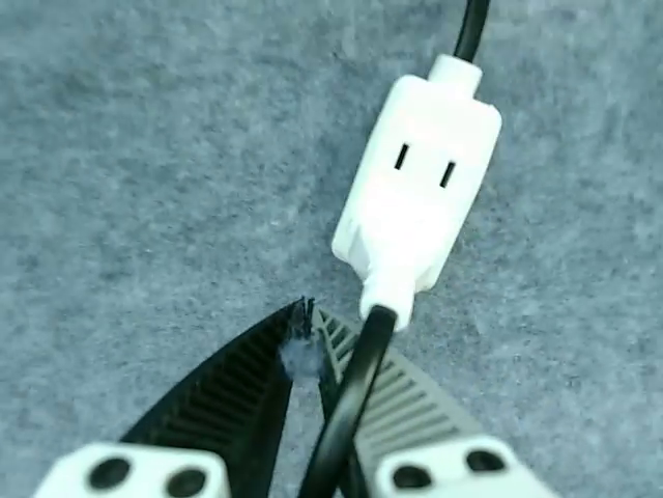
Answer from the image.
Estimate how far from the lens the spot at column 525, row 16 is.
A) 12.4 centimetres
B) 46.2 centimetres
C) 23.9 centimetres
A)
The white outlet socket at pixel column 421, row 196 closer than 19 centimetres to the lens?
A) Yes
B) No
A)
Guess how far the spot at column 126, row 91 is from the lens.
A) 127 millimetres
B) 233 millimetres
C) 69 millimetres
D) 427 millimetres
A)
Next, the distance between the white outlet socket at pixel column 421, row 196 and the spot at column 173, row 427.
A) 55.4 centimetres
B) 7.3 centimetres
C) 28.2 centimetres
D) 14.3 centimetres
B)
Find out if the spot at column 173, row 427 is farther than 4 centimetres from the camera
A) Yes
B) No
A)
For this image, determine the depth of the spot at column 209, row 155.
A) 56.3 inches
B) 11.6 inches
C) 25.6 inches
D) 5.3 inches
D)
